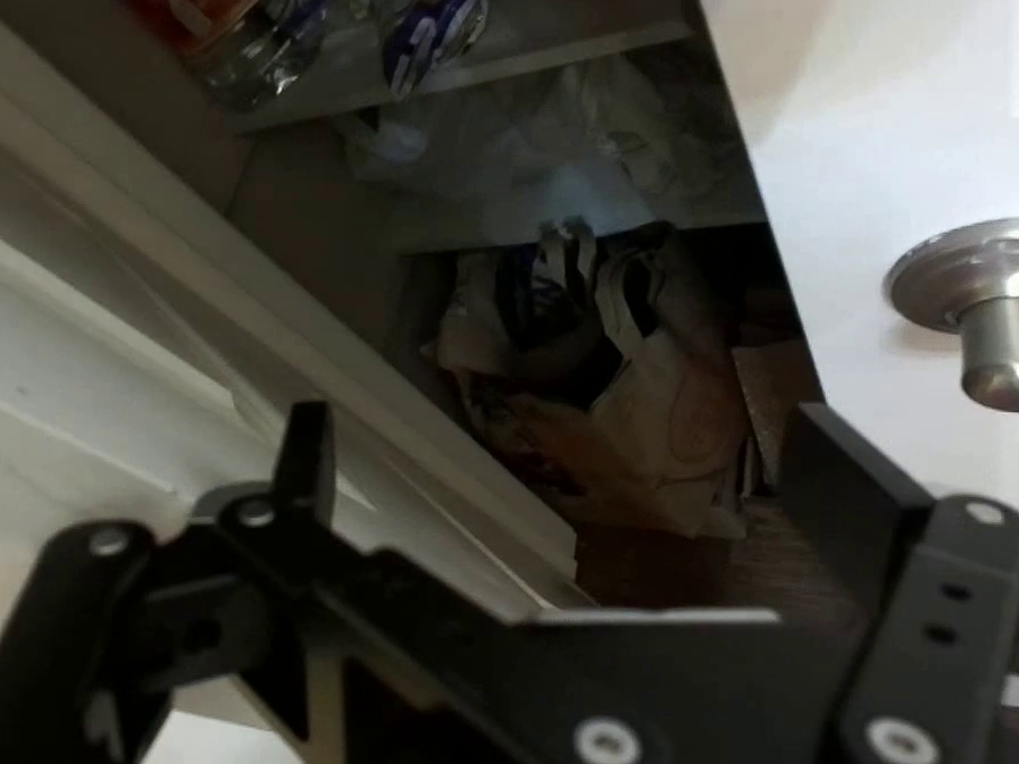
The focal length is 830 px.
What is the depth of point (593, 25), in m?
0.627
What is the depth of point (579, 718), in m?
0.072
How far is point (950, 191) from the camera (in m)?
0.260
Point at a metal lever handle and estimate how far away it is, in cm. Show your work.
Location: (1015, 310)
Edges: (1005, 219), (1005, 411)
Apparent size = 411 - 219 = 192 px
Physical size ≈ 6.2 cm
Depth = focal length · physical size / apparent size = 830 · 6.2 / 192 = 26.8 cm
